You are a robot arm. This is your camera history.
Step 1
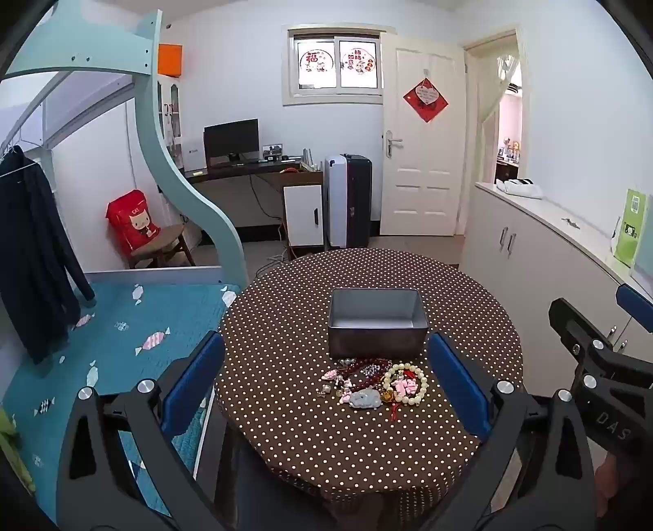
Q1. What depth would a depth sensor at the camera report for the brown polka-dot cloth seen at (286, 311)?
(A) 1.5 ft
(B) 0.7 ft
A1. A

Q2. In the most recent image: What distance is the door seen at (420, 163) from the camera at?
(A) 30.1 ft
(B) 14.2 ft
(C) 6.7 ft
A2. C

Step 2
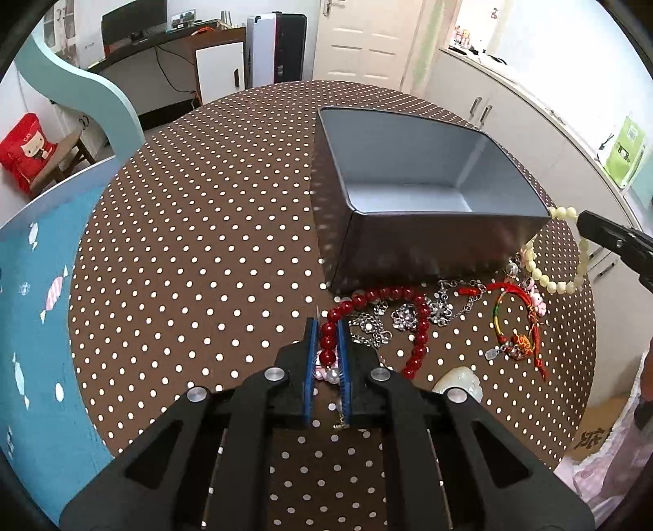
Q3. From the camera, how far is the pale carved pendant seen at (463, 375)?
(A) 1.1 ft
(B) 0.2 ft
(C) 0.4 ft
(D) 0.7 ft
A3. C

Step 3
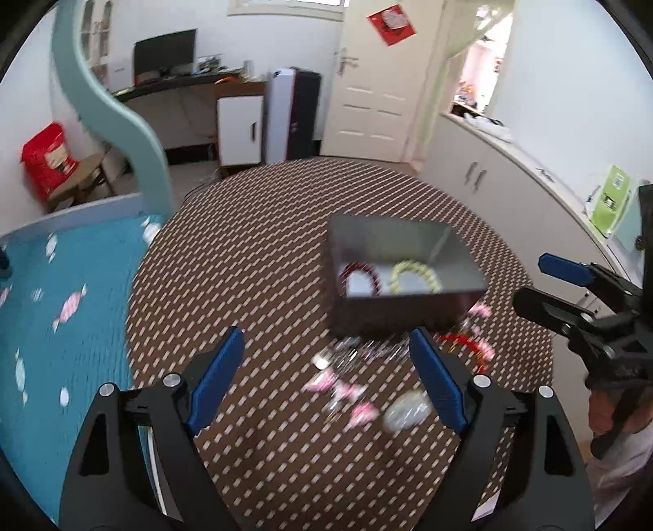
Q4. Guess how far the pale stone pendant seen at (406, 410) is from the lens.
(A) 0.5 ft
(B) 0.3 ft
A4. A

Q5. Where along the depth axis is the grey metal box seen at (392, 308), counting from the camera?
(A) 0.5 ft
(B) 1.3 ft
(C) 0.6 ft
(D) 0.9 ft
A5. C

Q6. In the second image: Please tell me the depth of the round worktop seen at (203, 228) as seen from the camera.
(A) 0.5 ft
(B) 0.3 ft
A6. A

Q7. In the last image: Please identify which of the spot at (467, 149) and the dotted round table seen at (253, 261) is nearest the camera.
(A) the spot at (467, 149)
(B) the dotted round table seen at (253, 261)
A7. B

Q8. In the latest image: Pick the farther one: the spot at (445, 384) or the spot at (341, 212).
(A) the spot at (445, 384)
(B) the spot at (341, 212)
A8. B

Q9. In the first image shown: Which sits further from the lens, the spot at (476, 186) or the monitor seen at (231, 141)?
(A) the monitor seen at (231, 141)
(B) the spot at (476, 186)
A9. A

